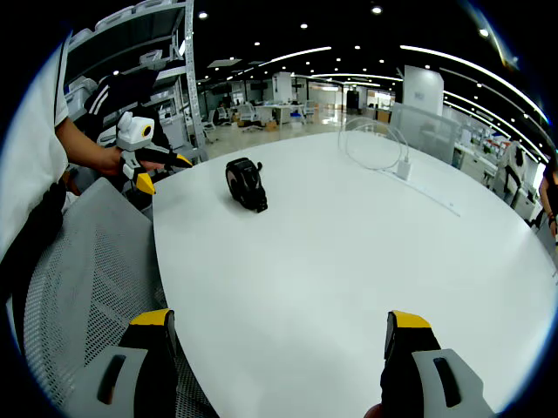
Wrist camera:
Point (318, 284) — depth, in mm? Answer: Close to 212 mm.
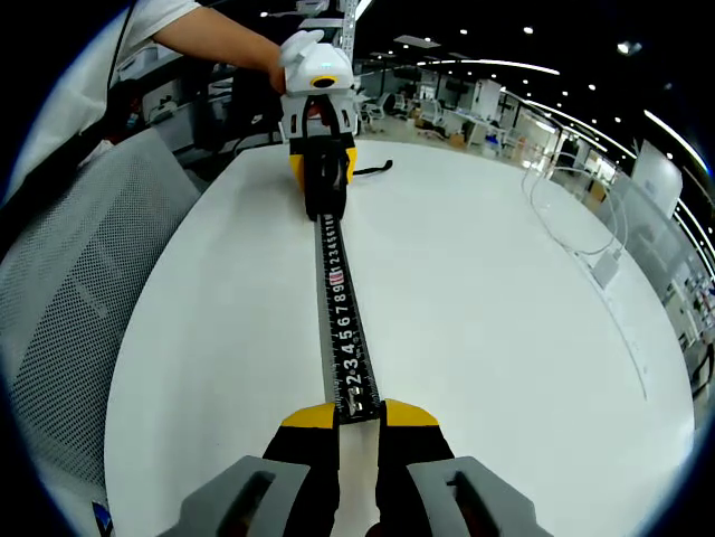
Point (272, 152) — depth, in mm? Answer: Close to 435 mm.
